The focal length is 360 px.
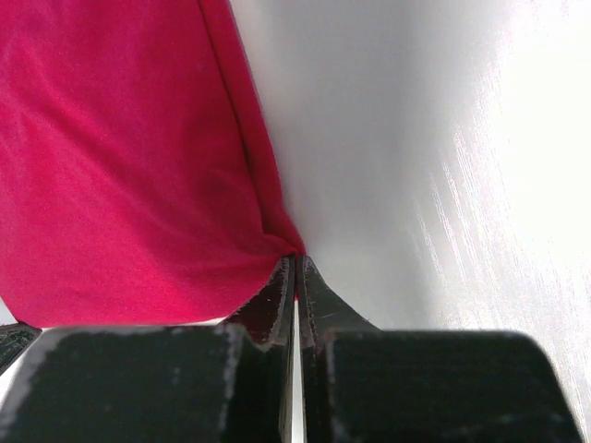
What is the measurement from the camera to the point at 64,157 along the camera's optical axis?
0.594 feet

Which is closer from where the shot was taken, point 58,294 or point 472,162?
point 472,162

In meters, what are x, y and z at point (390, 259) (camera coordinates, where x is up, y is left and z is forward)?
(-0.015, -0.037, 0.147)

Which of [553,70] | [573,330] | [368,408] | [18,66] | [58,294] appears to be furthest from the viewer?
[58,294]

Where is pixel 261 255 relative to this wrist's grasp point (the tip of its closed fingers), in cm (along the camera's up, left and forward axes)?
(0.2, 1.6, 1.7)

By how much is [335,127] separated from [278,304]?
0.072 metres

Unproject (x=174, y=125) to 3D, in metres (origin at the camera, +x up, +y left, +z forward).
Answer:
(0.041, 0.052, 0.152)

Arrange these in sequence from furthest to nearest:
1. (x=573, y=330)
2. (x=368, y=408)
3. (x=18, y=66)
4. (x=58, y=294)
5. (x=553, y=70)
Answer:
(x=58, y=294) > (x=18, y=66) > (x=573, y=330) > (x=553, y=70) > (x=368, y=408)

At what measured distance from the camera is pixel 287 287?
0.107 m

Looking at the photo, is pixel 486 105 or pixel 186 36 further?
pixel 186 36

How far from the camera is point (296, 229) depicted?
159 mm

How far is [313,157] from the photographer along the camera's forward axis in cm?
14.3

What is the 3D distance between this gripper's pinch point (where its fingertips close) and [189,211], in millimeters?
56

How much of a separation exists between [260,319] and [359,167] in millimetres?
76

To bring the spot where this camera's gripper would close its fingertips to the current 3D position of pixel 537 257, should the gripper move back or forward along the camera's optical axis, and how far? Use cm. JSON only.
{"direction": "back", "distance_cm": 2.5}

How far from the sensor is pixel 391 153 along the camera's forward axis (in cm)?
13.0

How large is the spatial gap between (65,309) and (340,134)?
225 millimetres

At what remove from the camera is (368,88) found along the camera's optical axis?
4.87 inches

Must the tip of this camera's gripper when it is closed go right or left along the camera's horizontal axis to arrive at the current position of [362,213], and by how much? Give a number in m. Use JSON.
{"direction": "right", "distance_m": 0.027}

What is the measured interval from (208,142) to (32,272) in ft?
0.562

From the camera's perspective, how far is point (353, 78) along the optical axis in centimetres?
12.4

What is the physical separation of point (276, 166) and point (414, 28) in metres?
0.071

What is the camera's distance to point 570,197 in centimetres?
11.5

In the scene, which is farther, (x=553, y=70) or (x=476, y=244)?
(x=476, y=244)

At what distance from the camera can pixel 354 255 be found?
0.499 feet

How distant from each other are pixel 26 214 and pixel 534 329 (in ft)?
0.873

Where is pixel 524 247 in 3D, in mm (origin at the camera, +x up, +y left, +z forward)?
(-9, -80, 125)
